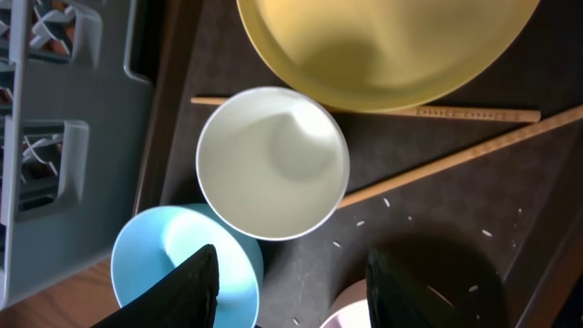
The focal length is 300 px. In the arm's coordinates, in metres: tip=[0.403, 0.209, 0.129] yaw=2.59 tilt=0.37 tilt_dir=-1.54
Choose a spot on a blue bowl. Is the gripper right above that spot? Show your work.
Blue bowl: pixel (168, 231)
Spot straight below the gripper: (311, 220)
Offset right in the image ≈ -0.132 m
Offset up in the image ≈ -0.043 m
Image right, in the arm's axes = (cos(yaw), sin(yaw)) = (cos(2.59), sin(2.59)) = (-0.852, 0.524)
Image up, in the arm's axes = (-sin(yaw), cos(yaw)) = (-0.524, -0.852)
Move = offset right · image right + offset up · image up = -0.132 · (-0.852, 0.524) + (-0.043) · (-0.524, -0.852) = (0.135, -0.033) m
Target = tip + move = (0.403, 0.209) + (0.135, -0.033) = (0.538, 0.176) m
Length of the move = √(0.135² + (-0.033)²) = 0.139 m
Lined up (within 0.02 m)? 0.139 ≥ 0.02, so no
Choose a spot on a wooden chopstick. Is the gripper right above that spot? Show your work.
Wooden chopstick: pixel (440, 112)
Spot straight below the gripper: (311, 220)
Offset right in the image ≈ 0.075 m
Offset up in the image ≈ 0.057 m
Image right, in the arm's axes = (cos(yaw), sin(yaw)) = (cos(2.59), sin(2.59)) = (-0.852, 0.524)
Image up, in the arm's axes = (-sin(yaw), cos(yaw)) = (-0.524, -0.852)
Move = offset right · image right + offset up · image up = 0.075 · (-0.852, 0.524) + 0.057 · (-0.524, -0.852) = (-0.094, -0.009) m
Target = tip + move = (0.403, 0.209) + (-0.094, -0.009) = (0.309, 0.200) m
Length of the move = √((-0.094)² + (-0.009)²) = 0.094 m
Lined up (within 0.02 m)? 0.094 ≥ 0.02, so no
